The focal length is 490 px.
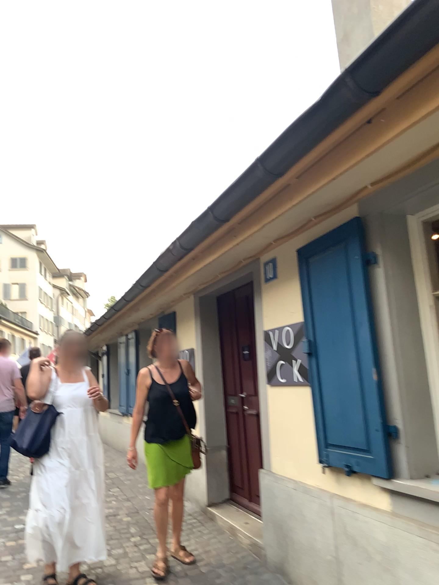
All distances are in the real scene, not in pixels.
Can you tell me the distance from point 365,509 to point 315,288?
1176 mm

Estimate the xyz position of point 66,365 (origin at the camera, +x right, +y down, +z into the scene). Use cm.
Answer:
(-104, 50, 329)

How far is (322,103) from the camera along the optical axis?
6.34ft

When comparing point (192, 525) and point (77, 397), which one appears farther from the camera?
point (192, 525)

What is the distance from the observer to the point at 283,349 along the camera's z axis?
319 centimetres

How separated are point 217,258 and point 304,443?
1.50 metres

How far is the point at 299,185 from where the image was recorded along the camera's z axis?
2436 millimetres

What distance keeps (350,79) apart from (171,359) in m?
2.49

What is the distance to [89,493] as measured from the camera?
3258mm

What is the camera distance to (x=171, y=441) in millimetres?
3555

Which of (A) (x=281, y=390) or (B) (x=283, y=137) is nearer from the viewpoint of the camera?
(B) (x=283, y=137)

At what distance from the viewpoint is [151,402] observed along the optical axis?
143 inches

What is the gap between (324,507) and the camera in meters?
2.70

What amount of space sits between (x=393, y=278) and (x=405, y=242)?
0.64 ft

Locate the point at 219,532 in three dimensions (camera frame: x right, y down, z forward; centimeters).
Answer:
(-1, 196, 396)

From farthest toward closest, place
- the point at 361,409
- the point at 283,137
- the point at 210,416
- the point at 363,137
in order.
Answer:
1. the point at 210,416
2. the point at 361,409
3. the point at 283,137
4. the point at 363,137

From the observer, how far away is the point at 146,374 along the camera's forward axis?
3738 millimetres

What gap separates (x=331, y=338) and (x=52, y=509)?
6.72ft

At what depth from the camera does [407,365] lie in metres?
2.26

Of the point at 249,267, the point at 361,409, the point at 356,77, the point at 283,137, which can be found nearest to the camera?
the point at 356,77

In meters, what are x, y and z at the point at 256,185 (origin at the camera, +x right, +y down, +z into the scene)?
(0.19, -0.55, 2.55)

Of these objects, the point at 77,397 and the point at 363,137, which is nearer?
the point at 363,137

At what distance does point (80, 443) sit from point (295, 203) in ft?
6.85
